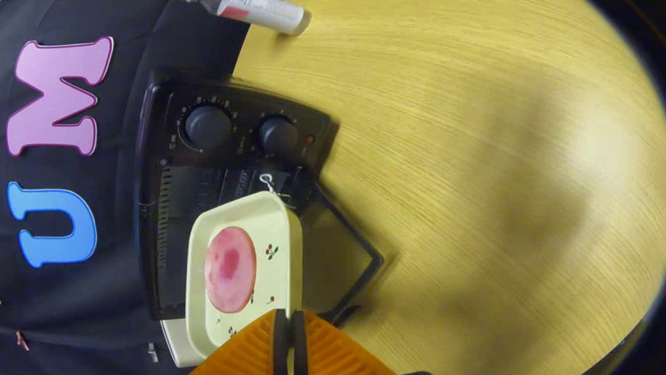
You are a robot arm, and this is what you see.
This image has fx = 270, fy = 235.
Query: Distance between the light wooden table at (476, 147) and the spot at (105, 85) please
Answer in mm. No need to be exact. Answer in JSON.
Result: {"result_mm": 763}
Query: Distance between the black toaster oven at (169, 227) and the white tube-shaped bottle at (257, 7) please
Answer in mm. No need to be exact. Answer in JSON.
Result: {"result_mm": 345}
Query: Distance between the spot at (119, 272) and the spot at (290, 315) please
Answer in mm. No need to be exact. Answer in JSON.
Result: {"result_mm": 897}
